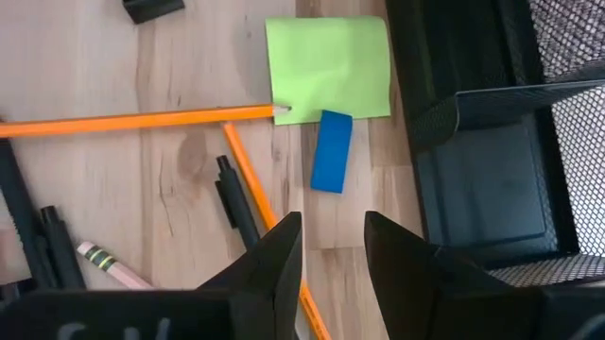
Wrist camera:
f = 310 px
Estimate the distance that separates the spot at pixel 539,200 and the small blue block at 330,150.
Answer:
14.9 centimeters
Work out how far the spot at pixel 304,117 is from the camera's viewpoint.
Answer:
19.1 centimeters
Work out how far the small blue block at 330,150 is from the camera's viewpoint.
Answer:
18.7 centimeters
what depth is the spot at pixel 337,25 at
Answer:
18.7 centimeters
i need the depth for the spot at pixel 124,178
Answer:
17.6 centimeters
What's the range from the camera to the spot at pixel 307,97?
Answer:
18.7 centimeters
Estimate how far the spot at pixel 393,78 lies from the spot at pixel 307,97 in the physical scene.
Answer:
6.3 centimeters
